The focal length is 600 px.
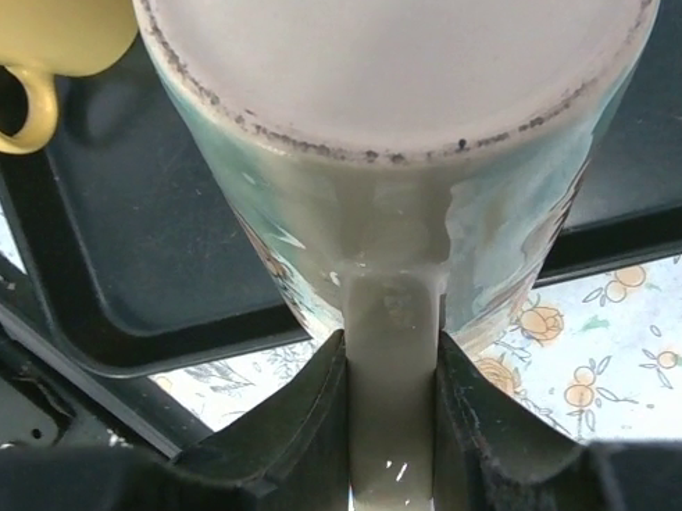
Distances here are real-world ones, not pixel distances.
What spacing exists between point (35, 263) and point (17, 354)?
7.2 cm

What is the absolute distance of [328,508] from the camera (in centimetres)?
9.7

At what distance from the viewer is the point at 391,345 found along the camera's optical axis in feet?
0.363

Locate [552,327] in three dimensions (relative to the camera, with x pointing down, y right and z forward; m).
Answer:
(0.032, 0.096, 0.265)

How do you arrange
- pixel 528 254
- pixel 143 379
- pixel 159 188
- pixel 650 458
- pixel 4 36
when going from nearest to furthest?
pixel 650 458 < pixel 528 254 < pixel 4 36 < pixel 159 188 < pixel 143 379

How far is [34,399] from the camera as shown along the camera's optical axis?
0.336 metres

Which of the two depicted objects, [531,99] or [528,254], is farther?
[528,254]

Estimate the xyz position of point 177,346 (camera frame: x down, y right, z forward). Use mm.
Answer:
(44, -79, 299)

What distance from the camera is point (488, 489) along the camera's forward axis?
59 millimetres

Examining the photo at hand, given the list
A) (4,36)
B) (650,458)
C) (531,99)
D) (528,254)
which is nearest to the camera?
(650,458)

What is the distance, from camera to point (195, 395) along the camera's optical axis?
318 millimetres

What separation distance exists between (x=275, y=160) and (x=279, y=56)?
0.043ft

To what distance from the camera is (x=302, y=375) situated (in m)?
0.110

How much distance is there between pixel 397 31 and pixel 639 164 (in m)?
0.204

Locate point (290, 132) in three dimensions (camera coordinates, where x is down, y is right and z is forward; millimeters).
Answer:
(-15, -6, 74)

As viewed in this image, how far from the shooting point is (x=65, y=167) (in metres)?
0.311

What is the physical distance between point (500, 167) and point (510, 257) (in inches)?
1.47

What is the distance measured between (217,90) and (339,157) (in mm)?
18

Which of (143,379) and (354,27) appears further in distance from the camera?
(143,379)

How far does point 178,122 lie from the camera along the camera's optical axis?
292 mm

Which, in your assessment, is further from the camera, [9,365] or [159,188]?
[9,365]

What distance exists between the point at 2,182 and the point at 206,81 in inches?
10.15

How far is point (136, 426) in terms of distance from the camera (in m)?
0.335
